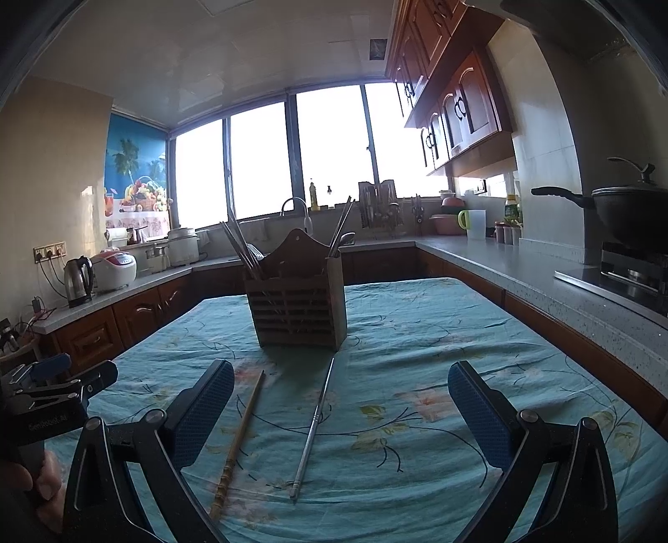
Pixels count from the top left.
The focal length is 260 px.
The wooden slatted utensil holder has a width of 156 mm.
The grey counter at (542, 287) lies at roughly 359 mm from the camera.
Relative to the camera, the metal chopstick at (313, 423) sits at a depth of 226 mm.
Between the metal chopstick at (313, 423) and the turquoise flowered tablecloth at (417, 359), the distance is 165 mm.
The segment joining the grey counter and the wooden chopstick at (239, 440) has a length of 513 mm.
Weighing the turquoise flowered tablecloth against the wooden chopstick at (239, 440) for camera distance, the nearer is the wooden chopstick.
